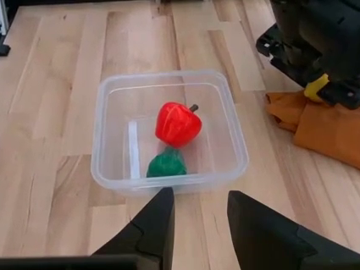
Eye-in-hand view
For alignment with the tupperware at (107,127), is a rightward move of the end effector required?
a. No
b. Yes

a

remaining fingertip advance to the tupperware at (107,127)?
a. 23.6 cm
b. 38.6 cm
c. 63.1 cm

a

